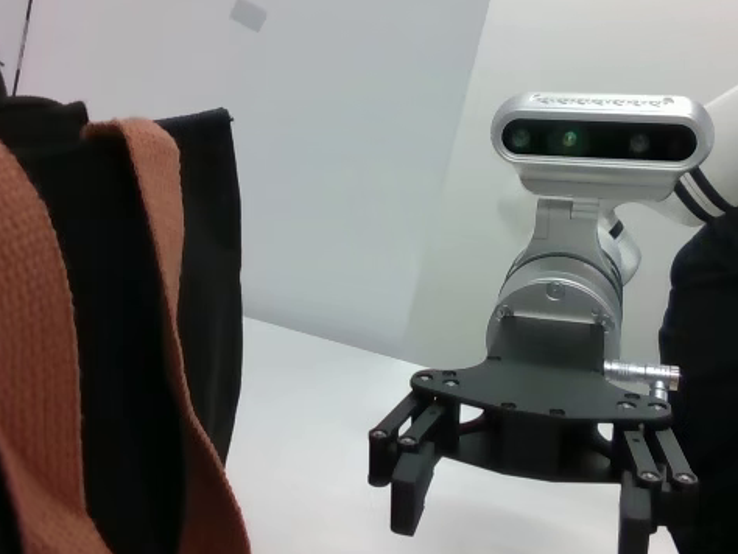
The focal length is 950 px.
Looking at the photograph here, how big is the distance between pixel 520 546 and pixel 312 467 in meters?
0.126

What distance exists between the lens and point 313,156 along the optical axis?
83.7cm

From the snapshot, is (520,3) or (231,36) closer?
(231,36)

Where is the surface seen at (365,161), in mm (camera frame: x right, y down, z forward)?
(-3, -103, 838)

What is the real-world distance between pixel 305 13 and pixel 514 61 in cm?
72.1

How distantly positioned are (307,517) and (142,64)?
0.469 m

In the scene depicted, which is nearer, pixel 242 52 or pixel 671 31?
pixel 242 52

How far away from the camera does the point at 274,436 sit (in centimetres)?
59.7

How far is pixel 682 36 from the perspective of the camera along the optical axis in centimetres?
146.4

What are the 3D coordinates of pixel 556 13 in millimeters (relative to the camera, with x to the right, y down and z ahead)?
(285, -403, 1453)

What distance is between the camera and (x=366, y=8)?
2.648 feet

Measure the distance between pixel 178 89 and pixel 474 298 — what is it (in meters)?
0.750

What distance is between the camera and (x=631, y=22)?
1459mm

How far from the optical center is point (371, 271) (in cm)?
86.0

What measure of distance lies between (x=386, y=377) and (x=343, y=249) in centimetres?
14.3

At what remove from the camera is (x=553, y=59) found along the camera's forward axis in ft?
4.805

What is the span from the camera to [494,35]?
57.38 inches

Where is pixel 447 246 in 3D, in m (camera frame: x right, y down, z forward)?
(0.120, -0.047, 1.451)

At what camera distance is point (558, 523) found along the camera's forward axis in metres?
0.578

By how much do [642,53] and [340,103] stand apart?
80.0 cm
